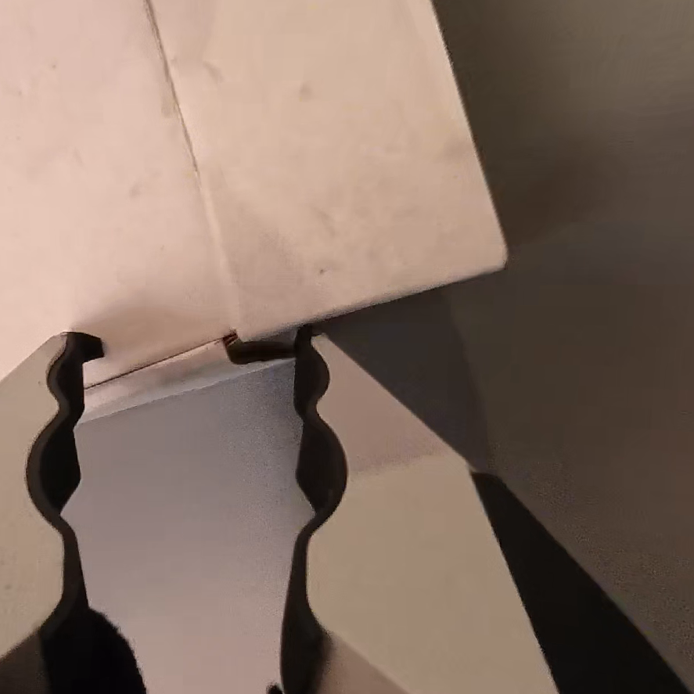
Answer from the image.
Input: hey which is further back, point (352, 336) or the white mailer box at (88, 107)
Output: point (352, 336)
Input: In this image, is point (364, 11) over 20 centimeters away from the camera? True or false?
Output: false
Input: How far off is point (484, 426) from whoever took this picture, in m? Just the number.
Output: 0.17
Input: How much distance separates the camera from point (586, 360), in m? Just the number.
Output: 0.16
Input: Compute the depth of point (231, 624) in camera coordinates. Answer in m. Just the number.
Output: 0.19
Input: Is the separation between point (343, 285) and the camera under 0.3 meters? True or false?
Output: true
